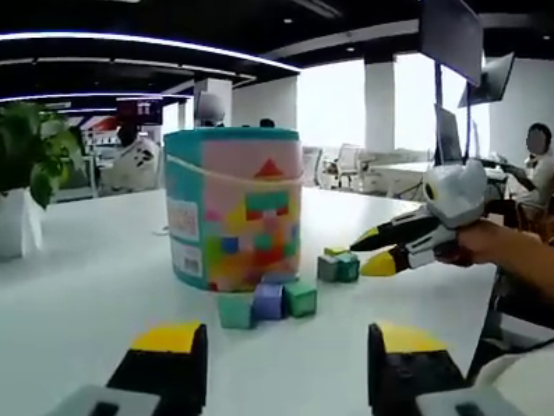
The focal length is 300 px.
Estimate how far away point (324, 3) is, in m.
3.375
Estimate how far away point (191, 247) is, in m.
0.355
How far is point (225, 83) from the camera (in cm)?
609.7
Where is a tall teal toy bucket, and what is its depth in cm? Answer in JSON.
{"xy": [230, 179], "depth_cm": 33.0}
